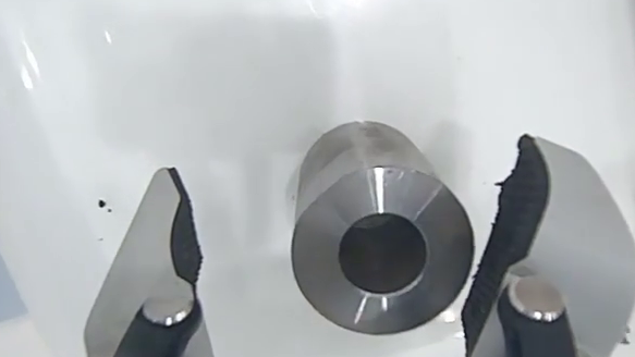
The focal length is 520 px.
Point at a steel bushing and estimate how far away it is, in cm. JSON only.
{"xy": [380, 257], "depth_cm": 10.6}
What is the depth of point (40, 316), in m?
0.164
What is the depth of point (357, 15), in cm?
13.9
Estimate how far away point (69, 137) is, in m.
0.148
